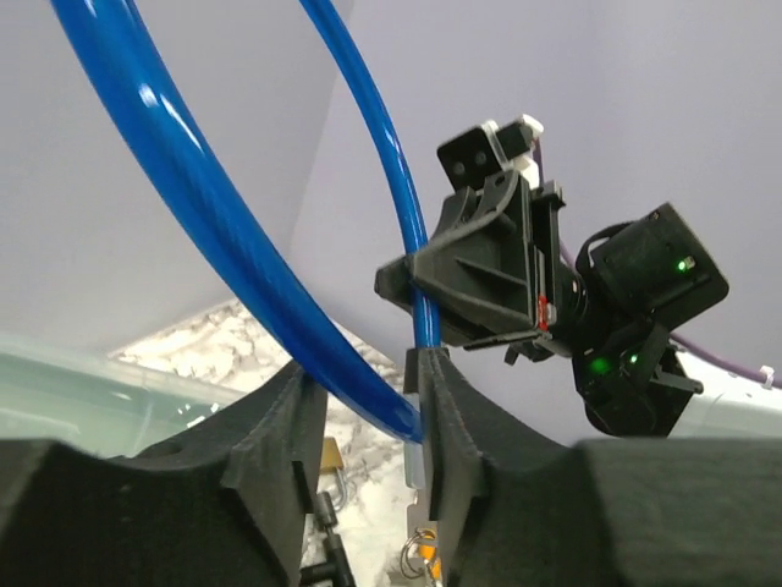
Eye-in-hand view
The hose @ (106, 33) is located 4 in from the end effector's fingertips.
